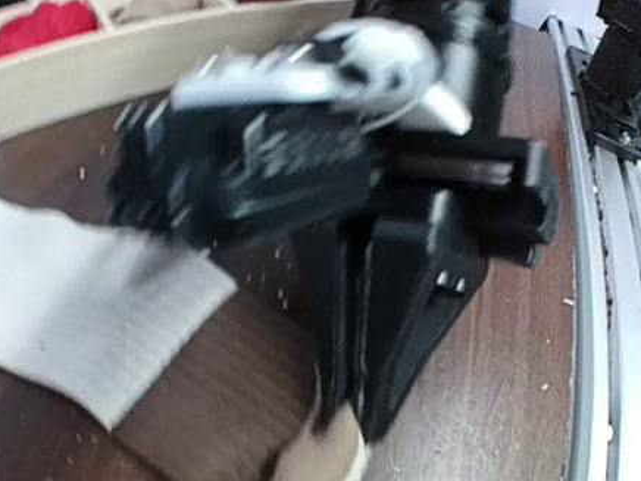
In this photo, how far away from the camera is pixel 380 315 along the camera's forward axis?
0.467 feet

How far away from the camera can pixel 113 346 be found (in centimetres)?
18.1

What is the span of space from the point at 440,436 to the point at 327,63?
0.499ft

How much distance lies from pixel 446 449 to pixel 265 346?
8.4 cm

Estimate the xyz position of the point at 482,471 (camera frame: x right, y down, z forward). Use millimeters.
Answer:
(66, 90, 174)

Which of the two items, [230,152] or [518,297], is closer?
[230,152]

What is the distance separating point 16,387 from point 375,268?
0.15 metres

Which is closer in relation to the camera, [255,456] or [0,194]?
[255,456]

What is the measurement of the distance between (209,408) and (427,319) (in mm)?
87

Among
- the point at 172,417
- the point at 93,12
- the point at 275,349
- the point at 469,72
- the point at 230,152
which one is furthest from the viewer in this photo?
the point at 93,12

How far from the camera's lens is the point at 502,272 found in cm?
24.6

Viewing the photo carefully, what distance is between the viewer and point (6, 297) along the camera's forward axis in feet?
0.60

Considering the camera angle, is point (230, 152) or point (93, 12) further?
point (93, 12)

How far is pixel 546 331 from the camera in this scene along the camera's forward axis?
0.738 feet

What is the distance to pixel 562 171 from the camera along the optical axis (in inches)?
12.65

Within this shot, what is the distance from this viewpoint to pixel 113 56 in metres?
0.27

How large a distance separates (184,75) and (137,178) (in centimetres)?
25.7

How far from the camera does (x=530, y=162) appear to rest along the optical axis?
0.12 m

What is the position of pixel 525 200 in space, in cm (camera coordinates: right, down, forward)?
(5.7, -1.2, 13.0)

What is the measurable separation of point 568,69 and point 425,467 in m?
0.44

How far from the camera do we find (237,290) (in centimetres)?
21.3

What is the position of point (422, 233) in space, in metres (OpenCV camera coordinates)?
(0.028, -0.002, 0.132)

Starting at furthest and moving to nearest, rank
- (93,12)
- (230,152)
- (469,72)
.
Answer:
(93,12), (469,72), (230,152)
